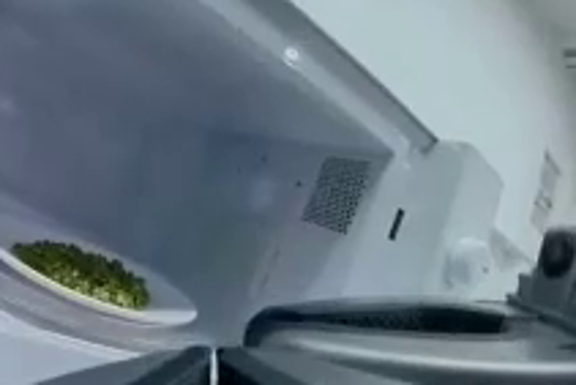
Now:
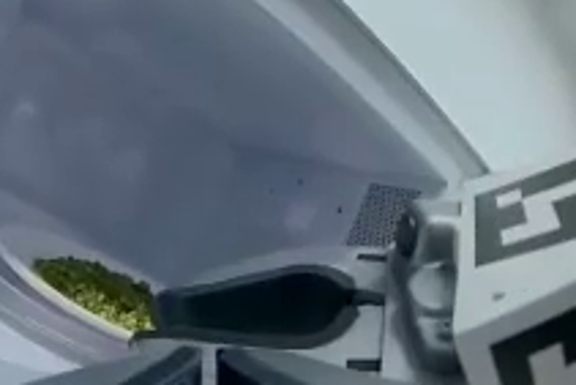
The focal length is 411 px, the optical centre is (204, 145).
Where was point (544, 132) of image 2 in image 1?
[519, 103]
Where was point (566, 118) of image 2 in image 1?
[541, 89]
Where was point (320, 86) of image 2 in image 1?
[265, 69]
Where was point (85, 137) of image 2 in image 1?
[58, 128]
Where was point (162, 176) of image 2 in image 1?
[134, 161]
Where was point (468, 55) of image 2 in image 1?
[440, 31]
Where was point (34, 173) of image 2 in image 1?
[10, 165]
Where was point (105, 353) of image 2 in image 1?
[77, 323]
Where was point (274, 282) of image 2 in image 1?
moved
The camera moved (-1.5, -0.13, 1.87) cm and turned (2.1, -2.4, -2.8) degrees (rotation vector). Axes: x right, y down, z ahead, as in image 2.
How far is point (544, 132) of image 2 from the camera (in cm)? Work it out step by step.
Same point in image 1: (519, 103)
Lens distortion: too large to triangulate
Depth ~ 206.4 cm
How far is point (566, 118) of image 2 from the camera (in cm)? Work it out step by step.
Same point in image 1: (541, 89)
Lens distortion: too large to triangulate
Depth ~ 221.8 cm
